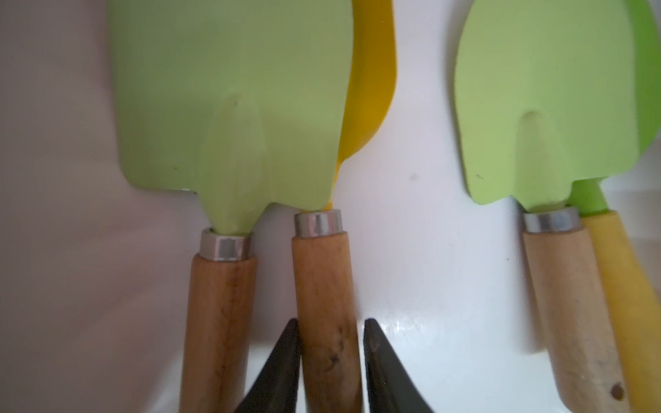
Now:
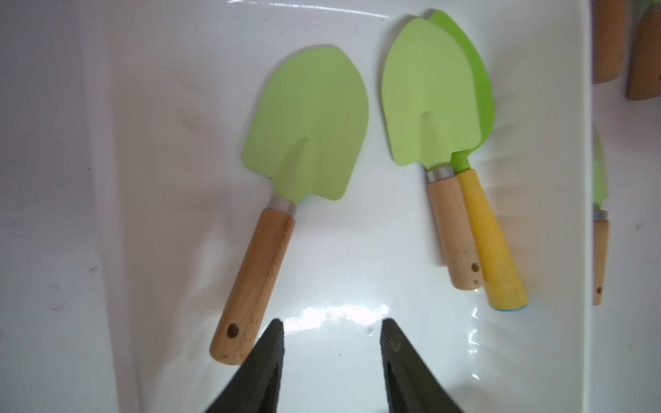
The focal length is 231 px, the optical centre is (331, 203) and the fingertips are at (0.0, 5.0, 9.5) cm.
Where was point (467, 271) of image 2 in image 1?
[600, 397]
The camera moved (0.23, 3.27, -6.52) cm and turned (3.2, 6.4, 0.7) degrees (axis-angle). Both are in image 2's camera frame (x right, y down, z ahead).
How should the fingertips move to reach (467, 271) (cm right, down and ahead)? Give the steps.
In image 1: (600, 397)
Lens distortion: small
With the camera's turn undone = (600, 397) rotated by (-3.2, -6.4, -0.7) degrees = (558, 393)
Disparity in y = 393 - 271 = 122 px
Pixels from centre = 393 - 203 = 190 px
Depth = (focal length * move down - pixels from centre * move ahead) / disparity = (231 * 3.27 - 190 * (-6.52)) / 122 = (755.37 - (-1238.8)) / 122 = 1994.17 / 122 = 16.3 cm
Right of the camera ≈ 9.5 cm
Down from the camera ≈ 4.6 cm
From the fingertips = (right, down, depth) - fingertips = (9.5, 4.6, 16.3) - (0.0, 5.0, 9.5) = (9.5, -0.4, 6.8) cm
If I closed now, would that point be between the fingertips? no
